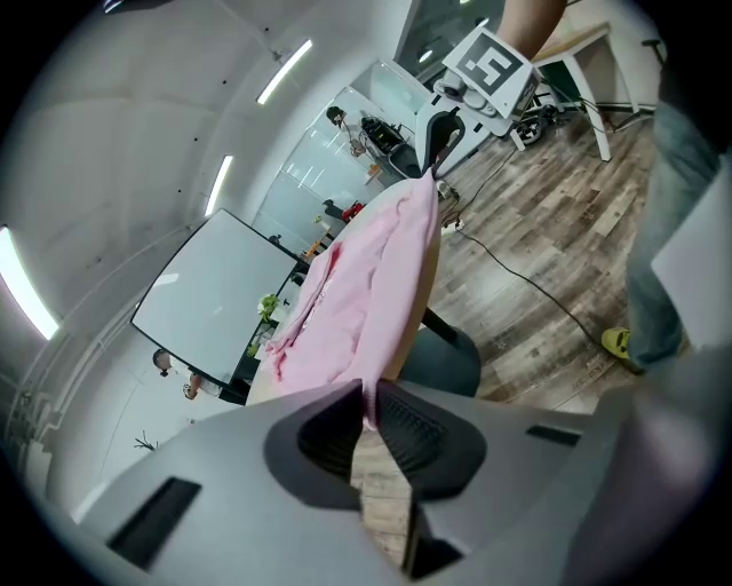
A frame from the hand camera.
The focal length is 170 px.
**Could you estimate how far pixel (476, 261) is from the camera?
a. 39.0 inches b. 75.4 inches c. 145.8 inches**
a.

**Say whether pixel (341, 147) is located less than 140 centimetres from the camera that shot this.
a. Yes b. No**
b.

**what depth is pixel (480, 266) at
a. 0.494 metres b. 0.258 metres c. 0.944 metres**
c.

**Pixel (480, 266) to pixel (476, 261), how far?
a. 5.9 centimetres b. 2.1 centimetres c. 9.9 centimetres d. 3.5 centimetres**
a.

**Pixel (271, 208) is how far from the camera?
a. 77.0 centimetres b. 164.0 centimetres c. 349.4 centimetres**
c.

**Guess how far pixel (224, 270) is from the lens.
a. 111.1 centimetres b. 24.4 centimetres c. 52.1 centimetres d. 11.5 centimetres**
a.

